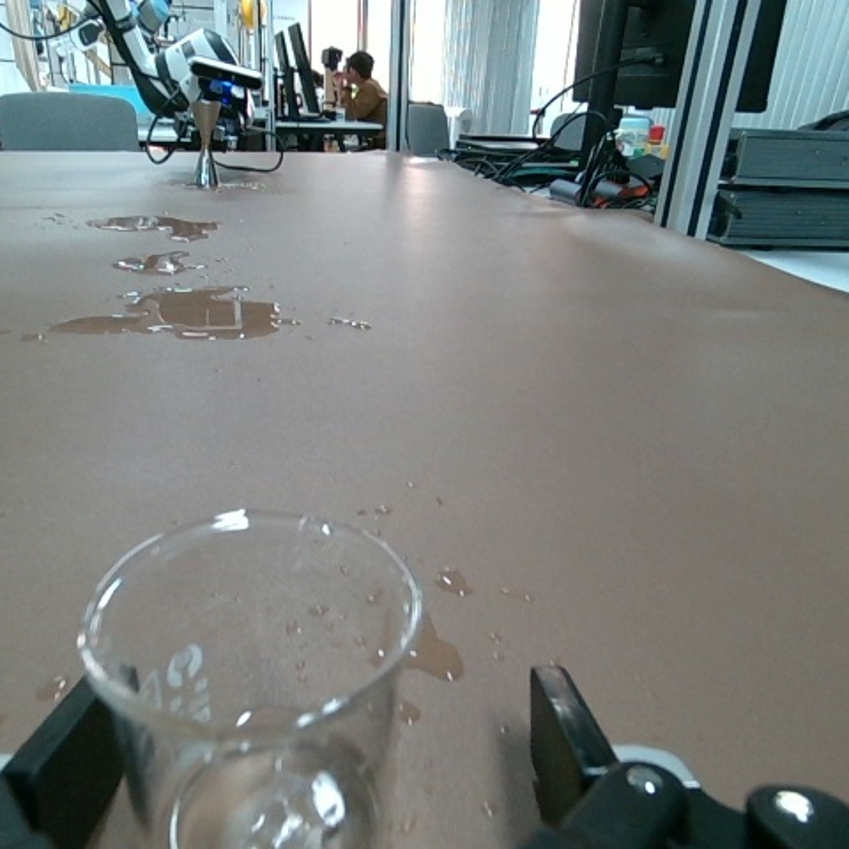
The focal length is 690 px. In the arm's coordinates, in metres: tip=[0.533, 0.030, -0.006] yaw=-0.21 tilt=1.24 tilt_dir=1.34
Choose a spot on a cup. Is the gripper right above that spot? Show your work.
Cup: pixel (244, 641)
Where the gripper would land: (332, 684)
Error right in the picture ≈ -0.022 m
Error up in the picture ≈ 0.009 m
Picture right, in the arm's axes = (cos(yaw), sin(yaw)) = (cos(-0.21), sin(-0.21)) = (0.978, -0.208)
Picture up, in the arm's axes = (-sin(yaw), cos(yaw)) = (0.208, 0.978)
Move = error right * picture right + error up * picture up = -0.022 * (0.978, -0.208) + 0.009 * (0.208, 0.978) = (-0.020, 0.013) m
Target = tip + move = (0.533, 0.030) + (-0.020, 0.013) = (0.513, 0.043) m
Length of the move = sqrt((-0.020)^2 + 0.013^2) = 0.024 m
Lined up (within 0.02 m)? 0.024 >= 0.02, so no
